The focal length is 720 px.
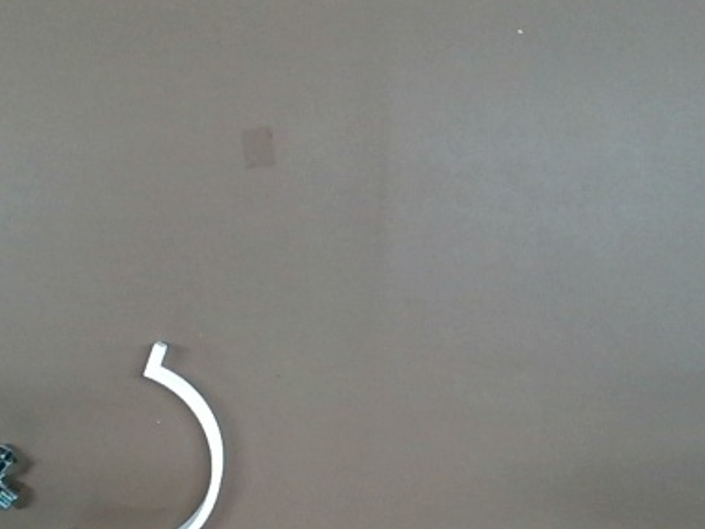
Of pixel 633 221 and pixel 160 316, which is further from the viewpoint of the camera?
pixel 633 221

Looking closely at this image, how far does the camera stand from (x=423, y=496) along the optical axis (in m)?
0.568

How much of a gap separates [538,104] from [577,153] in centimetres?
4.8

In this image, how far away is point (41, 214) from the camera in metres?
0.530

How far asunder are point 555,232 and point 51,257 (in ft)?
1.277

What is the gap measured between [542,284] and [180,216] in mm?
285

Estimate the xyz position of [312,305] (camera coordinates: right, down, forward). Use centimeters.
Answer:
(-3.1, 3.2, 55.7)

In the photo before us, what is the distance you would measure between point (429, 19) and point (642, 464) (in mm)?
387

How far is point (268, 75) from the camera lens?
553 millimetres

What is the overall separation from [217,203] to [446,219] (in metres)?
0.175

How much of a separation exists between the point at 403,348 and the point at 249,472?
15.6cm

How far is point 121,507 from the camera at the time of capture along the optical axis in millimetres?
536

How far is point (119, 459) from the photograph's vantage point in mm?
536

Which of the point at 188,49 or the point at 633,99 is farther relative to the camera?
the point at 633,99

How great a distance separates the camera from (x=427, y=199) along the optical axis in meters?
0.569

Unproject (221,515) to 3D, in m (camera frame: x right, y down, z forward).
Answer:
(-0.103, 0.198, 0.547)

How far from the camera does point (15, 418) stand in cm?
52.6

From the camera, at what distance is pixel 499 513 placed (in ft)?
1.889

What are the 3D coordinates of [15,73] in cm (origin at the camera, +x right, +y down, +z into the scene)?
(-25.2, -14.3, 52.9)

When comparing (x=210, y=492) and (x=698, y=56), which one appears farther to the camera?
(x=698, y=56)

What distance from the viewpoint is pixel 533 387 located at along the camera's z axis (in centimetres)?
57.9
